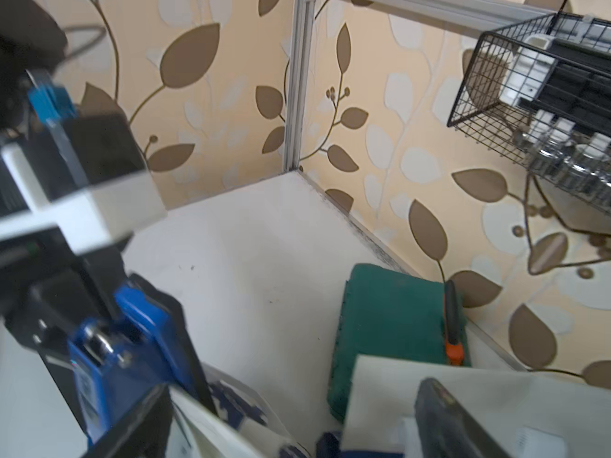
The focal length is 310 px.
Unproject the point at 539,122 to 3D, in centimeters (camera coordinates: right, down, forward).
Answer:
(20.6, -8.9, 28.9)

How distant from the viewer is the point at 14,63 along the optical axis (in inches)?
6.29

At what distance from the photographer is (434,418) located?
3.68 inches

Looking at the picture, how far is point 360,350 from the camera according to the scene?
0.45 meters

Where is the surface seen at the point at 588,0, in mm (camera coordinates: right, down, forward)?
(303, -231, 352)

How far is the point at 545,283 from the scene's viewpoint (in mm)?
482

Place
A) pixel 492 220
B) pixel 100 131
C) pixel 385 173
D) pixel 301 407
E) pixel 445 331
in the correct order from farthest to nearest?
pixel 385 173 > pixel 492 220 > pixel 445 331 > pixel 301 407 > pixel 100 131

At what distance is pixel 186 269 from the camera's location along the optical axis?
0.59m

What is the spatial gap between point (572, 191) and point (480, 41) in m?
0.15

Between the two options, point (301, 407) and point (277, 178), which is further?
point (277, 178)

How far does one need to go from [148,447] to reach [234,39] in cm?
71.2

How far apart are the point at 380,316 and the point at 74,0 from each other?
2.158 ft

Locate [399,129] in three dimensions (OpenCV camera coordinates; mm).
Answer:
(176, -177, 599)

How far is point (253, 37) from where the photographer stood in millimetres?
665

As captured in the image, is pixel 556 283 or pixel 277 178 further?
pixel 277 178

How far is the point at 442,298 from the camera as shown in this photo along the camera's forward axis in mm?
526

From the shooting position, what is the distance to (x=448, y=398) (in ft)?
0.29

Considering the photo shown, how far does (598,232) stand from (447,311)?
0.662 feet

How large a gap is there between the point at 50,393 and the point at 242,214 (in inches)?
17.73

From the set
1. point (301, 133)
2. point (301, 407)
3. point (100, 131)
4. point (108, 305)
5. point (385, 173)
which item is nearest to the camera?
point (100, 131)

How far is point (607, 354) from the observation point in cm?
44.8

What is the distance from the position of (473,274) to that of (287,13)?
63.0 centimetres

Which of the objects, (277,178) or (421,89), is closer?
(421,89)
